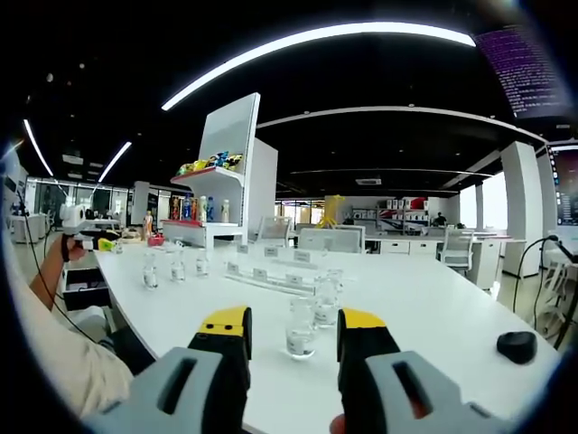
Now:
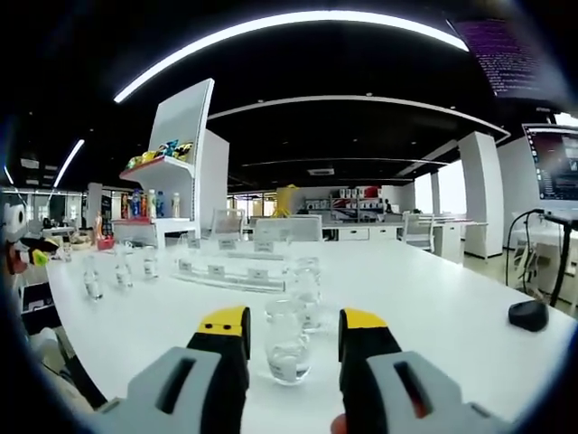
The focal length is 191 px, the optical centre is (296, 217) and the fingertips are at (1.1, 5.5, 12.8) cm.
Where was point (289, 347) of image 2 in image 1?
[302, 333]
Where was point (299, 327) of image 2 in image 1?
[311, 317]
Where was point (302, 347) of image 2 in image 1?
[311, 333]
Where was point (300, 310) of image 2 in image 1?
[314, 307]
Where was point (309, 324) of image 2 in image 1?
[324, 321]
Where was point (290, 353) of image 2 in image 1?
[300, 334]
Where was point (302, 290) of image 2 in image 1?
[324, 295]
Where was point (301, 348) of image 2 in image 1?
[310, 334]
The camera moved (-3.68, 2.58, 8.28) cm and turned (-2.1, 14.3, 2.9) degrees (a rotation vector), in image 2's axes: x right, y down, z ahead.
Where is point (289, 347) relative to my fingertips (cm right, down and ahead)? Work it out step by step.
In image 1: (302, 333)
Lens distortion: too large to triangulate
Depth ≈ 15.1 cm
Right of the camera ≈ -0.7 cm
Down from the camera ≈ 12.4 cm
Offset = (right, down, depth) - fingertips = (-0.7, 12.4, 15.1) - (1.1, 5.5, 12.8) = (-1.8, 6.9, 2.3) cm
Is that point where the fingertips would close? no
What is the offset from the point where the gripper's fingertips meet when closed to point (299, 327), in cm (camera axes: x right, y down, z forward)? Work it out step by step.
In image 1: (311, 317)
Lens distortion: too large to triangulate
Depth ≈ 16.0 cm
Right of the camera ≈ 0.3 cm
Down from the camera ≈ 10.5 cm
Offset = (right, down, depth) - fingertips = (0.3, 10.5, 16.0) - (1.1, 5.5, 12.8) = (-0.8, 5.0, 3.2) cm
Is that point where the fingertips would close? no
